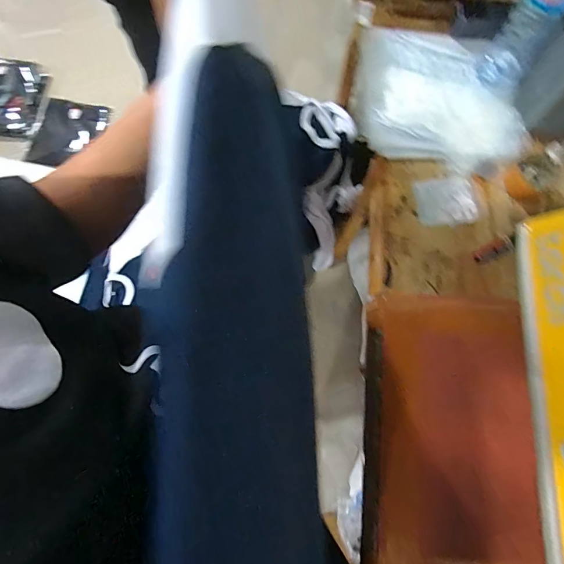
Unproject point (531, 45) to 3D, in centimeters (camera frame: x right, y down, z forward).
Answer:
(45.7, -43.3, 68.1)

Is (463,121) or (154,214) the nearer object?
(463,121)

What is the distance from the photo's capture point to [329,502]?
40.87 inches

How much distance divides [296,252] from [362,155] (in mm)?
348

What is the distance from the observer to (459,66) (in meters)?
0.812

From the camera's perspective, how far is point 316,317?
1523 mm

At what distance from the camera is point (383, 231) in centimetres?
73.1

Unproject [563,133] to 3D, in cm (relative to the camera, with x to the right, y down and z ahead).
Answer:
(52.6, -27.7, 69.4)

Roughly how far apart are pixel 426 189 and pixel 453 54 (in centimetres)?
35.2

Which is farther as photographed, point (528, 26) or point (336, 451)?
point (336, 451)

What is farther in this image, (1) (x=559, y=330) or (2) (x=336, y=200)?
(2) (x=336, y=200)

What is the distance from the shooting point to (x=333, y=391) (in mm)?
1426

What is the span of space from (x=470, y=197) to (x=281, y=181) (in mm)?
511

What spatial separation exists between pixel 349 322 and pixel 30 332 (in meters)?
1.341

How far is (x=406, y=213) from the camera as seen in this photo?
715 mm

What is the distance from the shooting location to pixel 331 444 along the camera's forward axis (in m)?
1.340

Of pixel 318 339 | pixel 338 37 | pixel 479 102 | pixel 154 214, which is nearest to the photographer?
pixel 479 102

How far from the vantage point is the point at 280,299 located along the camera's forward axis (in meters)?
1.216

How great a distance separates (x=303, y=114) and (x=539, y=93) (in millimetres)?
599

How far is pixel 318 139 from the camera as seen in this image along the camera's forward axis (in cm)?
107.2

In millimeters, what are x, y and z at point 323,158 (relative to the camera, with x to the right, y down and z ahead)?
(119, -352, 1060)

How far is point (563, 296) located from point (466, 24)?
787mm

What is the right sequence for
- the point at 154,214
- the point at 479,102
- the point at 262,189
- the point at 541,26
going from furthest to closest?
1. the point at 262,189
2. the point at 154,214
3. the point at 479,102
4. the point at 541,26
